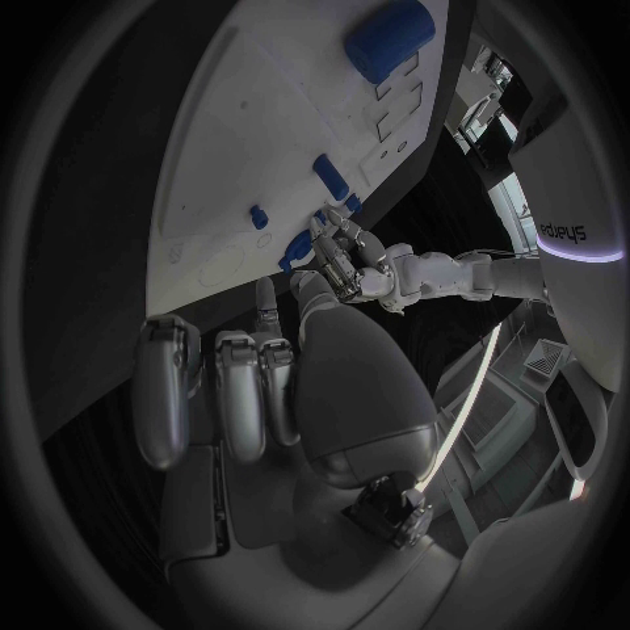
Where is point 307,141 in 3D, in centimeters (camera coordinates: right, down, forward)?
(-0.2, -10.7, 11.2)

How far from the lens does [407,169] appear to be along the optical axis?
0.372 meters

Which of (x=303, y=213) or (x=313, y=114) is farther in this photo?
(x=303, y=213)

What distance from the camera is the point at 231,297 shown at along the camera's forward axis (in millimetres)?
287

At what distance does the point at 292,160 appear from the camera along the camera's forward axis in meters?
0.120

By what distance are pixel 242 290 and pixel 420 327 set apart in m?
1.300

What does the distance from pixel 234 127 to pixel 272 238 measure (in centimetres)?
15.5

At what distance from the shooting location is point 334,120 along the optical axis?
12.2cm

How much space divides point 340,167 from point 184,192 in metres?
0.183

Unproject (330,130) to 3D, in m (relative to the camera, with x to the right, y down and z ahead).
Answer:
(0.016, -0.121, 0.115)

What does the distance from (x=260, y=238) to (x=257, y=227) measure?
0.071 m

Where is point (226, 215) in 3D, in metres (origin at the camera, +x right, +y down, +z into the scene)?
(-0.064, -0.060, 0.118)

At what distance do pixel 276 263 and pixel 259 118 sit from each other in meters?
0.232

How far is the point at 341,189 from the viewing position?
139 millimetres

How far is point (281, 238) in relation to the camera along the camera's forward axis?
24.3 cm

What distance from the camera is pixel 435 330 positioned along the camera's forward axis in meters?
1.213

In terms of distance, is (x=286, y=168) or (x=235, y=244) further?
(x=235, y=244)

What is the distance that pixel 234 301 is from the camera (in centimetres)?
31.0

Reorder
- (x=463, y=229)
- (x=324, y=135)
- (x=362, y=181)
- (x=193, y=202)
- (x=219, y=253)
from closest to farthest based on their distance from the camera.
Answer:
(x=193, y=202) → (x=324, y=135) → (x=219, y=253) → (x=362, y=181) → (x=463, y=229)

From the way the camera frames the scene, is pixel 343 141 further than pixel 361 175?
No

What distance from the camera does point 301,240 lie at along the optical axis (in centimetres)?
27.8

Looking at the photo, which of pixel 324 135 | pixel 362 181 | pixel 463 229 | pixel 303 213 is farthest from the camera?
pixel 463 229

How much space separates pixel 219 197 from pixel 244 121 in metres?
0.045
